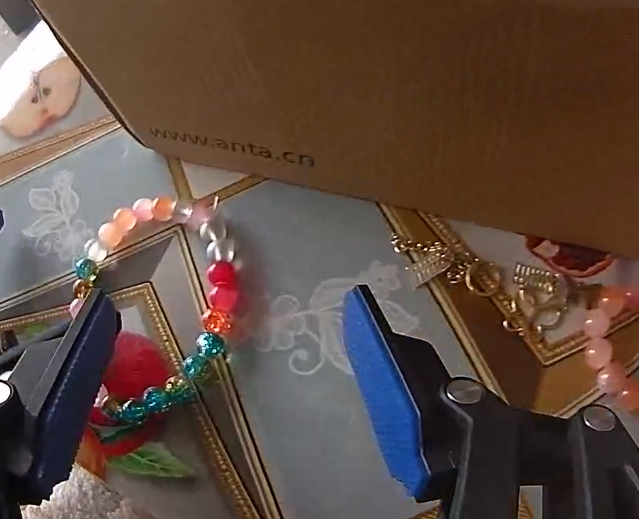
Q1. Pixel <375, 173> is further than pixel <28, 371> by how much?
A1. 0.069 m

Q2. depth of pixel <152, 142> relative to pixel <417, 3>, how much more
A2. 0.107 m

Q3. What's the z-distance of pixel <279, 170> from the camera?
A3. 0.166 m

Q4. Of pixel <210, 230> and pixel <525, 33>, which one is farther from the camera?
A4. pixel <210, 230>

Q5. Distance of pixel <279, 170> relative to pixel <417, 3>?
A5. 0.094 m

